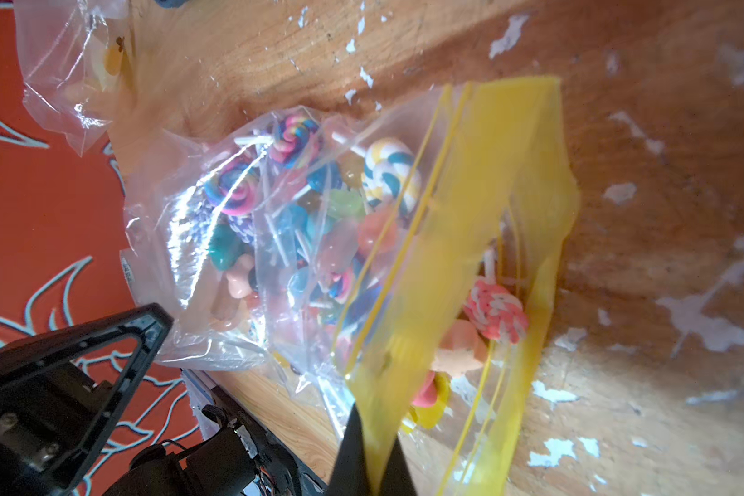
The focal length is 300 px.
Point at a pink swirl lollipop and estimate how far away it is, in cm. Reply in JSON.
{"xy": [493, 308], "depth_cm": 10.0}
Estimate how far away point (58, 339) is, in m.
0.159
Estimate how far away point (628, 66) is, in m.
0.072
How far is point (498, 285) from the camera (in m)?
0.103
